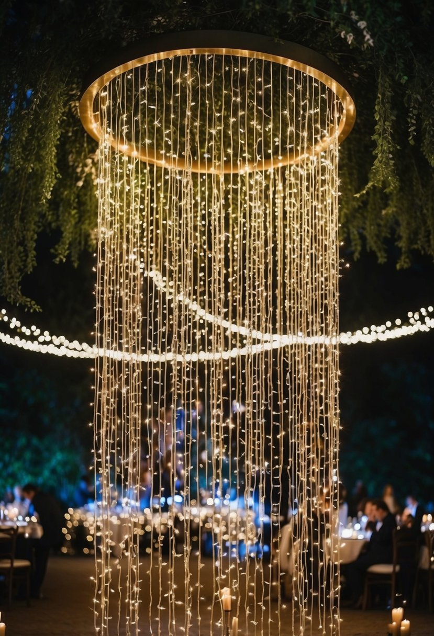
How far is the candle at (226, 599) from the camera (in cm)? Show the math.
Opposite edges: (225, 587), (225, 611)
Actual span ≈ 16.0 cm
Span in pixels = 611 - 587 = 24 px
Focal length ≈ 780 px
Depth = focal length · actual span / span in pixels = 780 · 16.0 / 24 = 520.0 cm
